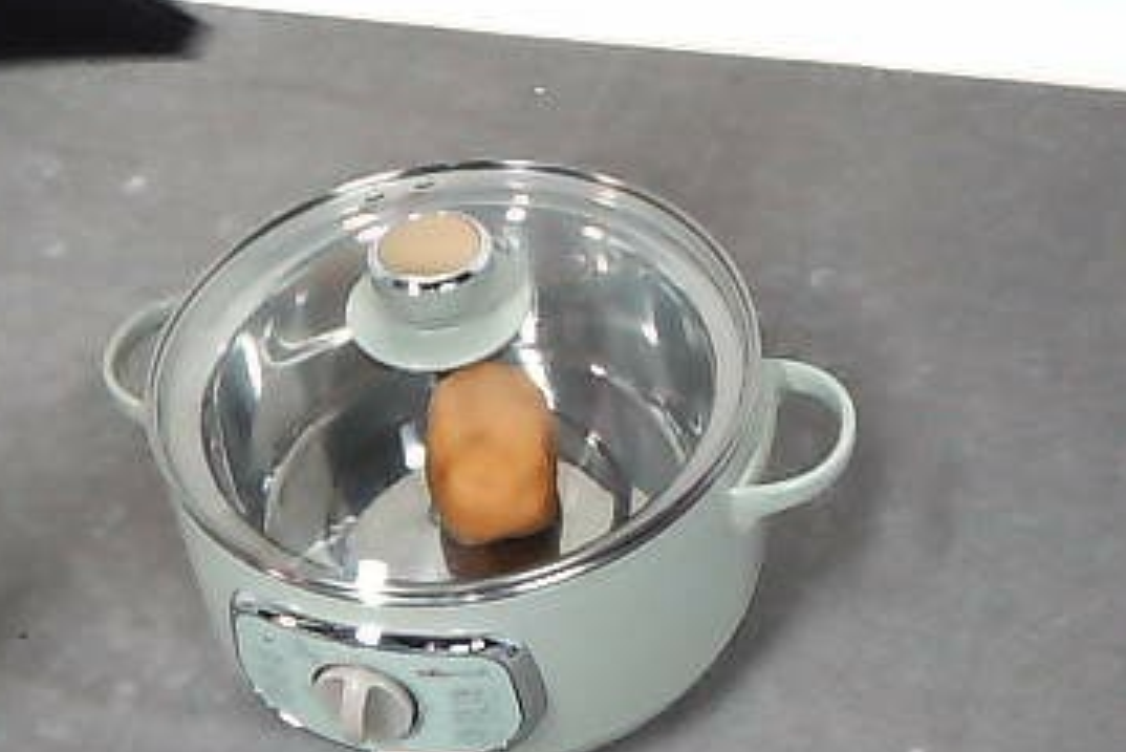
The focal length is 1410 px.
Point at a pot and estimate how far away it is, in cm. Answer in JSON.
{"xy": [473, 608], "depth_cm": 48.3}
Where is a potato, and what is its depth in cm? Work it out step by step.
Position in the image: (495, 451)
Endpoints: (426, 454), (555, 454)
Span in pixels = 555 - 426 = 129 px
Physical span: about 5.2 cm
Depth = focal length * physical span / span in pixels = 1410 * 5.2 / 129 = 56.8 cm
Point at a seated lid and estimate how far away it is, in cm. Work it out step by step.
Position in the image: (463, 385)
Endpoints: (152, 439), (751, 327)
Span in pixels = sqrt((751 - 152)^2 + (439 - 327)^2) = 609 px
Physical span: about 23.6 cm
Depth = focal length * physical span / span in pixels = 1410 * 23.6 / 609 = 54.6 cm
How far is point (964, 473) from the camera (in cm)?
64.9
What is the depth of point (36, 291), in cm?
82.0
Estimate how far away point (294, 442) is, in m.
0.64
